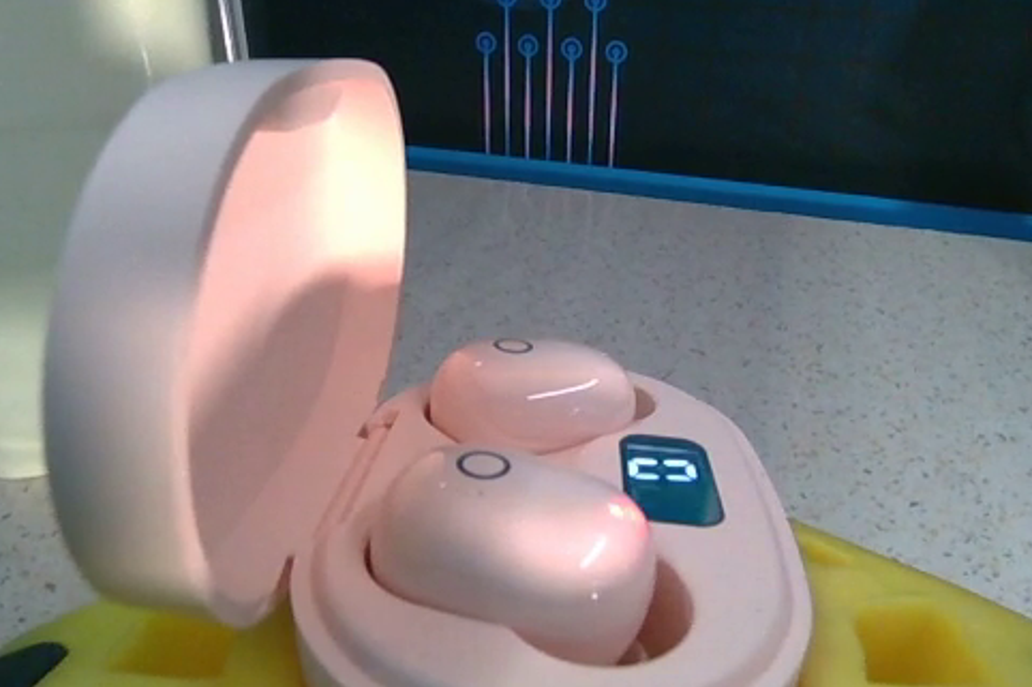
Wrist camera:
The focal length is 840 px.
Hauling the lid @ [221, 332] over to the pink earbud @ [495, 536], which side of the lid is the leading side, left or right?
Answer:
right
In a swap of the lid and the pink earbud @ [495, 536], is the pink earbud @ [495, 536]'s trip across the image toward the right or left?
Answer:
left
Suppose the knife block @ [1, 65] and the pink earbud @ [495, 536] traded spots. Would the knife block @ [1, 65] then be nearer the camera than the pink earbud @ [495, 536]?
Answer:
yes
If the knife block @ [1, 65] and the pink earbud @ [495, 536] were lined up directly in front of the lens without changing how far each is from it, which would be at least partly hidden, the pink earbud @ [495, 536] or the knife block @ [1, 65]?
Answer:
the knife block
